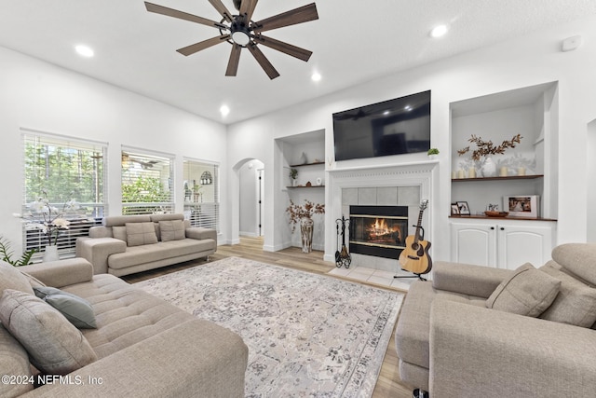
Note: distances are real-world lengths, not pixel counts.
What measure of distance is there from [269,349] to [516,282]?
65.4 inches

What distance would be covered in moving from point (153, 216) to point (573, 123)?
19.4 ft

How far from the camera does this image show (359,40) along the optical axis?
2.75 metres

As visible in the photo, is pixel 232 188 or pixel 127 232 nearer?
pixel 127 232

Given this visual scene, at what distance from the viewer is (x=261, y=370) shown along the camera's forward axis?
4.97ft

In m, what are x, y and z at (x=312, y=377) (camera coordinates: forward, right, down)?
(1.47, 0.09, 1.15)

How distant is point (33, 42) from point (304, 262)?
472 centimetres

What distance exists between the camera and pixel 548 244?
2.60m

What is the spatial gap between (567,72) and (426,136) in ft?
4.74

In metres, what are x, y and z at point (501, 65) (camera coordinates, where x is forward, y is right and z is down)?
(2.80, 2.50, -1.64)

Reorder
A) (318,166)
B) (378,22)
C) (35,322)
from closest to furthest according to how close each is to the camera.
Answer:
(35,322)
(378,22)
(318,166)

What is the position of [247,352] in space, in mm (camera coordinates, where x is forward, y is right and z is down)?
(931, -207, 627)

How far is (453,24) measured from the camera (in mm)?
2486

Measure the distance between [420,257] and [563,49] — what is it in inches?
109

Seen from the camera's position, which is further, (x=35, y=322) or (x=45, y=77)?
(x=45, y=77)

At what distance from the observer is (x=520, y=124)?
3.12 metres

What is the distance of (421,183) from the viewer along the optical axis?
130 inches

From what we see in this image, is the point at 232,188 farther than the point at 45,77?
Yes

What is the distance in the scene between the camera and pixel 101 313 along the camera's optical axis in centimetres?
144

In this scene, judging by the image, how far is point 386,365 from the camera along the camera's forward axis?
5.20 feet

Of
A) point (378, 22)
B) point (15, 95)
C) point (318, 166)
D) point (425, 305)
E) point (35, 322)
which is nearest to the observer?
point (35, 322)

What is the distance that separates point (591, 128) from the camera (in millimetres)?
2428

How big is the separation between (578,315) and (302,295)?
2.14 metres
